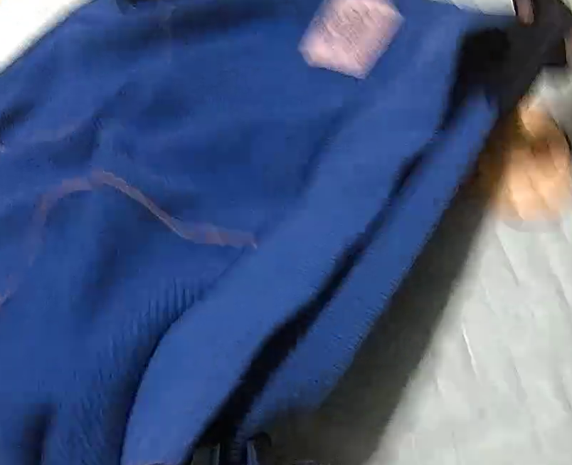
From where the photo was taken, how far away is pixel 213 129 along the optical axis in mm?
268

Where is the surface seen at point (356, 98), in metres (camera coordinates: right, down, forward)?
(0.036, -0.068, 0.260)

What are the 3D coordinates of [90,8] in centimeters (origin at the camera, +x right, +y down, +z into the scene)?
(-16.9, -21.0, 42.8)

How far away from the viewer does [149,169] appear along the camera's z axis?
0.891 feet

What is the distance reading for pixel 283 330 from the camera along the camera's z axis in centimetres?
16.9

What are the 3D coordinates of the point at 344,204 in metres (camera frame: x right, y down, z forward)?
(0.023, -0.011, 0.207)

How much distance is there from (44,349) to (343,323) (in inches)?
5.96

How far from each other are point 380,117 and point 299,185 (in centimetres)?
4.9

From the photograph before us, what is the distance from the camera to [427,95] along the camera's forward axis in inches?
9.16

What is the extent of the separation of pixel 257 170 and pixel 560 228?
0.458 ft

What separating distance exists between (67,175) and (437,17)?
0.24m

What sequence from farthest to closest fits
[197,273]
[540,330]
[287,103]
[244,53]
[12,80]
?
1. [12,80]
2. [244,53]
3. [287,103]
4. [197,273]
5. [540,330]

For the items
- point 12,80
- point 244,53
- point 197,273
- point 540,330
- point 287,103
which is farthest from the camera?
point 12,80

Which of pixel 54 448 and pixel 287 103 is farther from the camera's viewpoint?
pixel 287 103

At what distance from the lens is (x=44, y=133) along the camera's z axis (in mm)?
353

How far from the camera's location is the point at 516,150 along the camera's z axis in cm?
22.7

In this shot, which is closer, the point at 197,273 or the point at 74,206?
the point at 197,273

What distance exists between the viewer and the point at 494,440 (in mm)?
168

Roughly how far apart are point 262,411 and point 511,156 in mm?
161

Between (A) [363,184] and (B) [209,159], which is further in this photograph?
(B) [209,159]

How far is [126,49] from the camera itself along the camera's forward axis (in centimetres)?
37.4

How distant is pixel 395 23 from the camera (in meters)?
0.28

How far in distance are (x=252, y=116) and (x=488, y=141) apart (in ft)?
0.38
